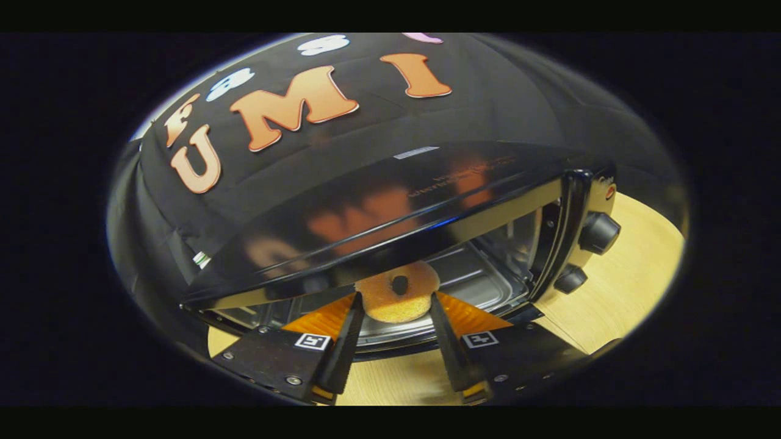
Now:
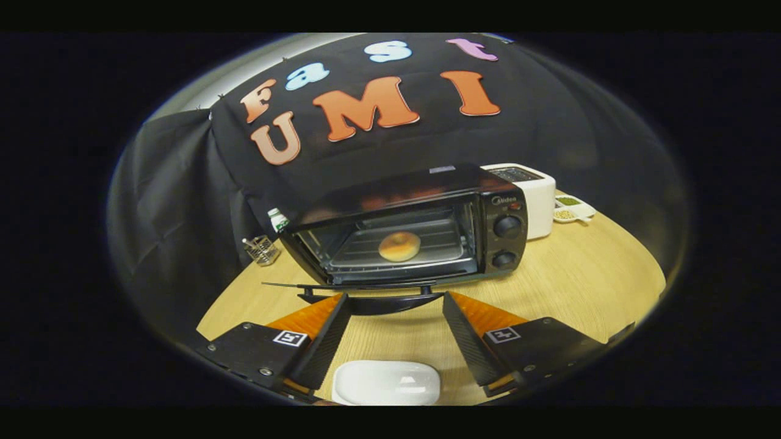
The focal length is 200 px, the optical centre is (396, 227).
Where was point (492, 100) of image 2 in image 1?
[441, 80]
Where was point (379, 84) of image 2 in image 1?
[307, 76]
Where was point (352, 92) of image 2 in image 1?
[275, 90]
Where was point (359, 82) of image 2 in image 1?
[285, 77]
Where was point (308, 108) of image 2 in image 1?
[226, 116]
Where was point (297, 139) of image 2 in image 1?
[215, 157]
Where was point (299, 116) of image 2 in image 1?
[215, 128]
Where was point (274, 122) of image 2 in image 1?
[191, 140]
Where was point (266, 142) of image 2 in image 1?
[186, 167]
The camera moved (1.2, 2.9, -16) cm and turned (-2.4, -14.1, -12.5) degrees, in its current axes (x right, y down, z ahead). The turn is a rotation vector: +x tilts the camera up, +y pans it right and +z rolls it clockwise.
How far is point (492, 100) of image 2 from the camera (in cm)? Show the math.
Match in image 1: (441, 80)
Lens distortion: too large to triangulate
Depth: about 50.9 cm
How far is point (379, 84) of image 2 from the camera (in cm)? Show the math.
Match in image 1: (307, 76)
Lens distortion: too large to triangulate
Depth: about 52.9 cm
